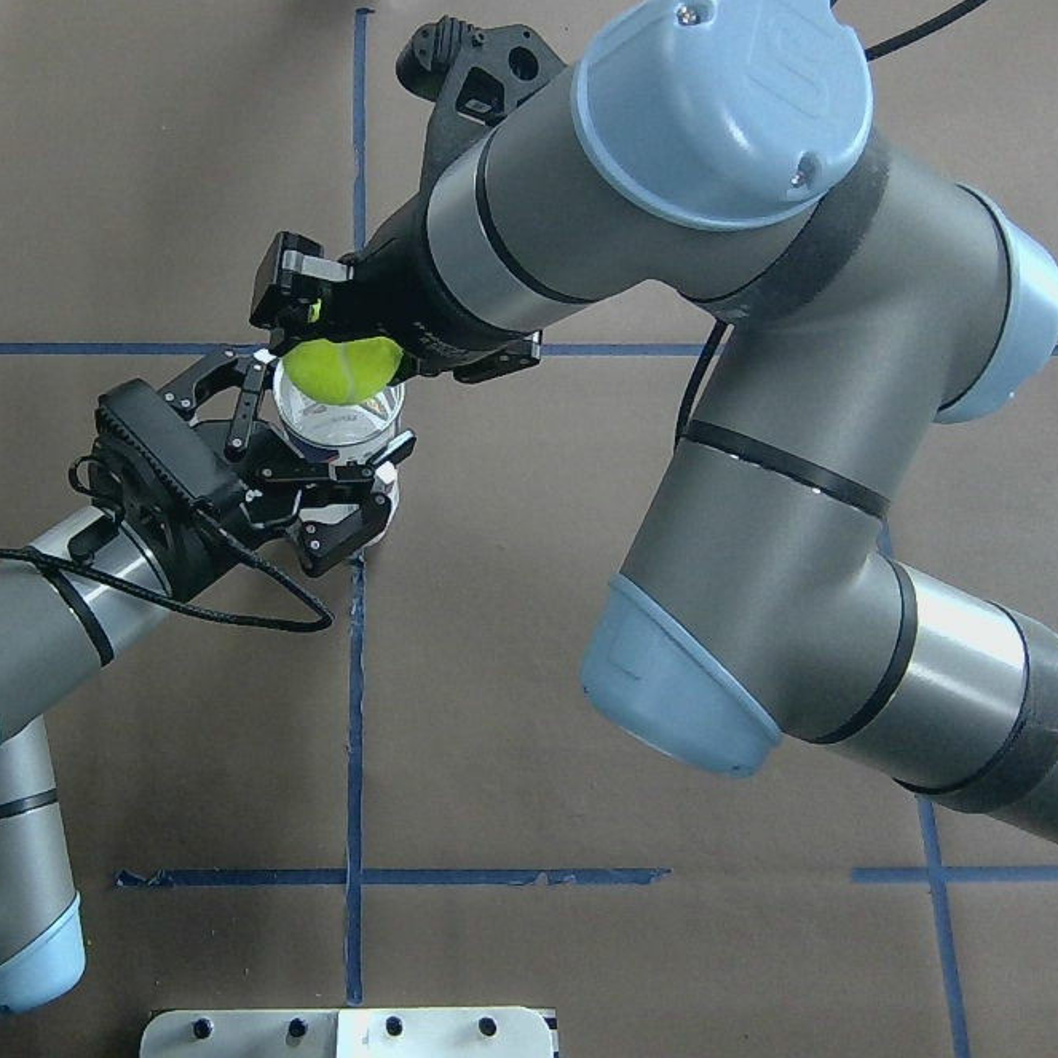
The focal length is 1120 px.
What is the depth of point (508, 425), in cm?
87.7
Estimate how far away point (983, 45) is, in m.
1.01
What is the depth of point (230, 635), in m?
0.82
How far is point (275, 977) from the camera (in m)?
0.73
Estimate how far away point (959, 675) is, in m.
0.39
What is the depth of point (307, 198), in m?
0.94
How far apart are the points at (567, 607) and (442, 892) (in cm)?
21.9
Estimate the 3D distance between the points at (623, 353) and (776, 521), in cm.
54.4
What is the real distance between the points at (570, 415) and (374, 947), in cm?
41.8
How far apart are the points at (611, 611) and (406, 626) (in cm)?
42.5
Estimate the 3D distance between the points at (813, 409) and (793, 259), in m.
0.05
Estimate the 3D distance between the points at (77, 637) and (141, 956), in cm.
29.9
